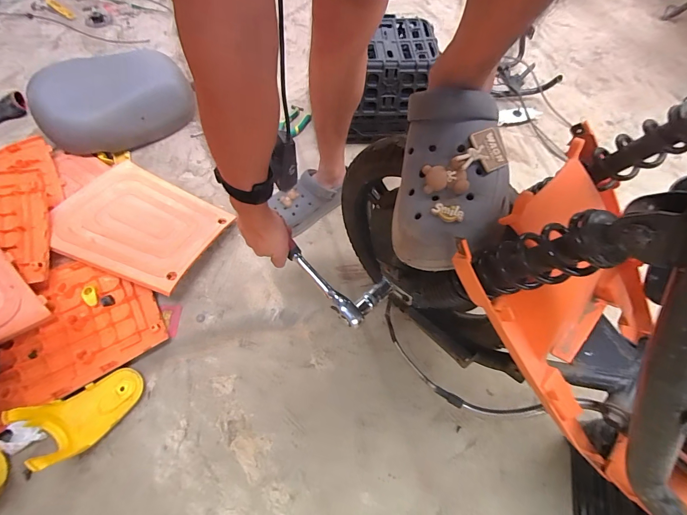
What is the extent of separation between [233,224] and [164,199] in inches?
6.76

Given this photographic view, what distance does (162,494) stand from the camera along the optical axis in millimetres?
521

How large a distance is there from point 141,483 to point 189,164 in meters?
0.709

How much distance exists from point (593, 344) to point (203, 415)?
621mm

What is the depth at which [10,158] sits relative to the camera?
2.522 feet

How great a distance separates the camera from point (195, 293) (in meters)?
0.689

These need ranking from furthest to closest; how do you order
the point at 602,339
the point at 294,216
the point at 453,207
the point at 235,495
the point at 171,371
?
the point at 294,216 > the point at 171,371 > the point at 235,495 > the point at 602,339 > the point at 453,207

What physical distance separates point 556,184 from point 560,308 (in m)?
0.122

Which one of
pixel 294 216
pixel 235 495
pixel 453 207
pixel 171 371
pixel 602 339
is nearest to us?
pixel 453 207

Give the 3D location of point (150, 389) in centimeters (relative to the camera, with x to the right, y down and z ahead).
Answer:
(-35.9, 24.6, 60.0)

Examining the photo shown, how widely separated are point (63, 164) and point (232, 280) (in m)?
0.535

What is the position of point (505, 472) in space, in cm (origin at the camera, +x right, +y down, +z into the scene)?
(28.6, 38.0, 55.6)

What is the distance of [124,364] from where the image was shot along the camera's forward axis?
0.604 metres

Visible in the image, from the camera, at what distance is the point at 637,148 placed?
0.320 m

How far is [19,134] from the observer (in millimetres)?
882

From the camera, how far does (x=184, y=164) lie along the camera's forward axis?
86.3cm

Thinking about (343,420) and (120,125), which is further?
(120,125)

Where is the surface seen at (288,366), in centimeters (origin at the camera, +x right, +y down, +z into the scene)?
(-10.9, 21.5, 63.0)

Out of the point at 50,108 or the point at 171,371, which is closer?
the point at 171,371

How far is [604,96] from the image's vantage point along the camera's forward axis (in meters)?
1.056

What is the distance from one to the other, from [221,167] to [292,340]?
1.324 ft

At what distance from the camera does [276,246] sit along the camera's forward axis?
0.467 m

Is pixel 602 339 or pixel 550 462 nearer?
pixel 602 339
